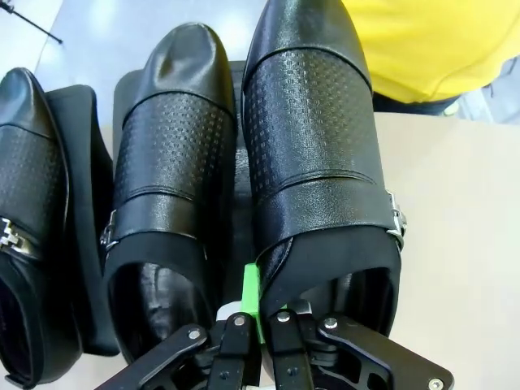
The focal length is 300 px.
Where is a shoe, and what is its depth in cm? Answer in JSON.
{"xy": [327, 252], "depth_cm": 10.6}
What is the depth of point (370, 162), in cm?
12.6
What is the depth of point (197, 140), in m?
0.17
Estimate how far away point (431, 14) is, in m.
0.23
